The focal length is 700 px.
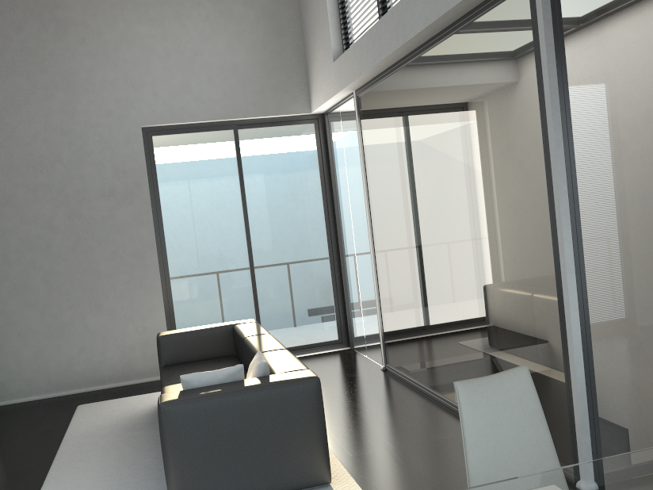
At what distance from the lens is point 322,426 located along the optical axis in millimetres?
4036

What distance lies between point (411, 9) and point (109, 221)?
4.12m

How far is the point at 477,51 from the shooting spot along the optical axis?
13.9 ft

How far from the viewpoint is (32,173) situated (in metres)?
7.21

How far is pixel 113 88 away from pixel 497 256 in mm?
4808

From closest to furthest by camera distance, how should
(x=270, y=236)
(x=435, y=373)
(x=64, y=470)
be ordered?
(x=64, y=470)
(x=435, y=373)
(x=270, y=236)

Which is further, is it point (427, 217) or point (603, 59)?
point (427, 217)

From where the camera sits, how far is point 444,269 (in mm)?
5109

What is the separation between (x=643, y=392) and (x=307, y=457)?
6.11ft

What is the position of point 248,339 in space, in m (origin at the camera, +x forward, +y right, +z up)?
(5.51, -0.61, -0.74)

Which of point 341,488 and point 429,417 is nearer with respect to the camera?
point 341,488

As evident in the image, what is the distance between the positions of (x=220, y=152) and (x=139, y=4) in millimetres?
1741

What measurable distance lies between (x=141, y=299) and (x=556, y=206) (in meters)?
5.07

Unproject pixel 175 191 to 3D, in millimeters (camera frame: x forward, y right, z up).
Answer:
(7649, -1639, 580)

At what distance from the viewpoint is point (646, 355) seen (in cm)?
370

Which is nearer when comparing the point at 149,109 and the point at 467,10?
the point at 467,10

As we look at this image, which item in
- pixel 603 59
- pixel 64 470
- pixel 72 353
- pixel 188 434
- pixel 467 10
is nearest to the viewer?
pixel 603 59

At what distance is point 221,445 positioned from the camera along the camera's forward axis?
3.89 m

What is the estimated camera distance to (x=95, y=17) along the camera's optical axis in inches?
288

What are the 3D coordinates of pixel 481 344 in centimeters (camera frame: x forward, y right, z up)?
(466, 103, -66)

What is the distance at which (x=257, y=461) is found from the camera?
3.94 m

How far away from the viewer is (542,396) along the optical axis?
396 cm

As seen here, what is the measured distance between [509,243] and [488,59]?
1.08 meters
